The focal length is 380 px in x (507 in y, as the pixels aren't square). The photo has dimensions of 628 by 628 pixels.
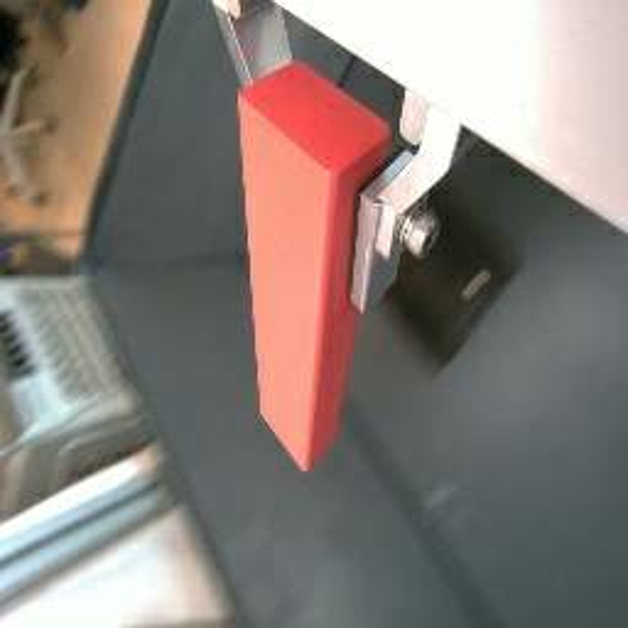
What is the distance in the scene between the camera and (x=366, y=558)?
42.9 cm

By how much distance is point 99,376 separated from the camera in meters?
1.014

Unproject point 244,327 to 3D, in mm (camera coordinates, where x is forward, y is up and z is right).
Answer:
(536, -14, -88)

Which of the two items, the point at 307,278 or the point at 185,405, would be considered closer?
the point at 307,278

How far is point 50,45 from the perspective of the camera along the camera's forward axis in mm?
2378

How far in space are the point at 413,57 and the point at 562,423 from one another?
1.268 feet

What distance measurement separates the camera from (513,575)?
15.61 inches

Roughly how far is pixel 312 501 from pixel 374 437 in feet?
0.315

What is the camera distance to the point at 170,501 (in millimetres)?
508

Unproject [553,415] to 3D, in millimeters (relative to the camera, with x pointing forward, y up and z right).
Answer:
(372, -75, 241)

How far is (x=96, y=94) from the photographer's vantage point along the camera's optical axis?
211.7 cm

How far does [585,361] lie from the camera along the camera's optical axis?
1.167 ft

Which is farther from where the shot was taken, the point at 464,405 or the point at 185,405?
the point at 185,405

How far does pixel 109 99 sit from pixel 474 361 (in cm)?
226.5

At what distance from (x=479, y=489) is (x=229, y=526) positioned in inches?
11.09

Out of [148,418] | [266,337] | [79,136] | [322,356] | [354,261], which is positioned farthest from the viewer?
[79,136]

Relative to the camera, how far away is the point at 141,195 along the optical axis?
1.745 ft

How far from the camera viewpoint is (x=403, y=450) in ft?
1.503

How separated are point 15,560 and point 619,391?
598 mm

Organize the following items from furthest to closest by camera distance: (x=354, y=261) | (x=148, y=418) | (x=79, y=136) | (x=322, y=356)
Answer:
(x=79, y=136) > (x=148, y=418) > (x=322, y=356) > (x=354, y=261)

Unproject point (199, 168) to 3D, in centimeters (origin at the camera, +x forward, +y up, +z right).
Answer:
(51.6, 14.8, -14.5)

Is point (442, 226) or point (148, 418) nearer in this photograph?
point (442, 226)

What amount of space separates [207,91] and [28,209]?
285.6 centimetres
